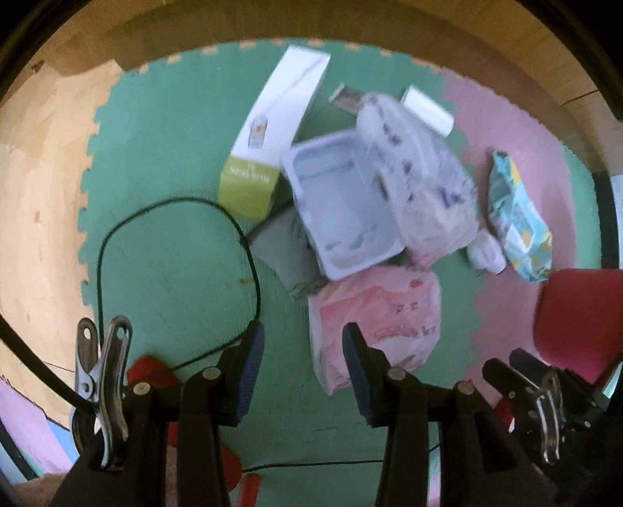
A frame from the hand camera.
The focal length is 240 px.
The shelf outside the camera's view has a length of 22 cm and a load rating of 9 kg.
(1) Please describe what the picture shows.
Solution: The picture shows a gripper above assorted packaging, including bags, a box and a plastic tray, lying on green and pink foam mats over a wooden floor.
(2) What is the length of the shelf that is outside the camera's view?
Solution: The shelf has a length of 22 cm.
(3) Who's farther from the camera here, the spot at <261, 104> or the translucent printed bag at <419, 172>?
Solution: Of the spot at <261, 104> and the translucent printed bag at <419, 172>, the camera is farther from the spot at <261, 104>.
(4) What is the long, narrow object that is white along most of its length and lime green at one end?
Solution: It is a box.
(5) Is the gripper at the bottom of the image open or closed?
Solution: The gripper is open.
